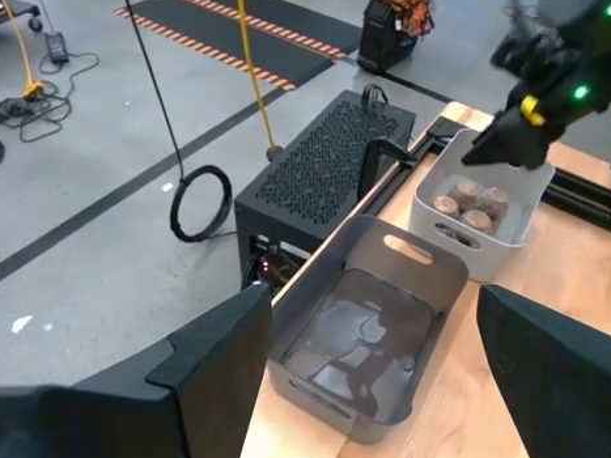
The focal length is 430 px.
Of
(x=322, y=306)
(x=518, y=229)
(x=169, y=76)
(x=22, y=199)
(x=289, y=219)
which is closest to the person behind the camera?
(x=322, y=306)

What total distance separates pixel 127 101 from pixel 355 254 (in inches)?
83.28

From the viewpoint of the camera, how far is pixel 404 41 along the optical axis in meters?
2.596

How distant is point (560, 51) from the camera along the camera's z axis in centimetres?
37.4

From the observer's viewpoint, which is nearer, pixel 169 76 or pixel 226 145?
pixel 226 145

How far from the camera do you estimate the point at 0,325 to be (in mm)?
1357

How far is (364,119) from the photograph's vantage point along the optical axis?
122.1 centimetres

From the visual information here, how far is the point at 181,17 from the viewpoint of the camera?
2.966 metres

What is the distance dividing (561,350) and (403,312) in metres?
0.414

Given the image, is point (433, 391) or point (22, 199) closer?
point (433, 391)

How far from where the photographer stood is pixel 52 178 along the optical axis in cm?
182.3

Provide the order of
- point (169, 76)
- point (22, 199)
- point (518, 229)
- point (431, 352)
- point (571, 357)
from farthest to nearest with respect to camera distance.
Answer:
point (169, 76)
point (22, 199)
point (518, 229)
point (431, 352)
point (571, 357)

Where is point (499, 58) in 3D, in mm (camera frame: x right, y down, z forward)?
(189, -166, 401)

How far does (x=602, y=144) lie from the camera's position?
209.8 centimetres

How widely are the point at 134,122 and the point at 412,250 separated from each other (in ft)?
6.553

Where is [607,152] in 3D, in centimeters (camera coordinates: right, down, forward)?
(154.6, -39.3, 205.6)

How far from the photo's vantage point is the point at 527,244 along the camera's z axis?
556 millimetres

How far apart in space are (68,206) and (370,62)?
182.9 cm

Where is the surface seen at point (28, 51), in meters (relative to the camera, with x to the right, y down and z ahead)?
(-1.581, -1.014, 2.531)

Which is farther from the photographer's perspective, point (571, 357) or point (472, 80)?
point (472, 80)

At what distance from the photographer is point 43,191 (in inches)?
69.74

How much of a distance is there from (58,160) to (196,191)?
668mm

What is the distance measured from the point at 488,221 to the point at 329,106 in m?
0.847
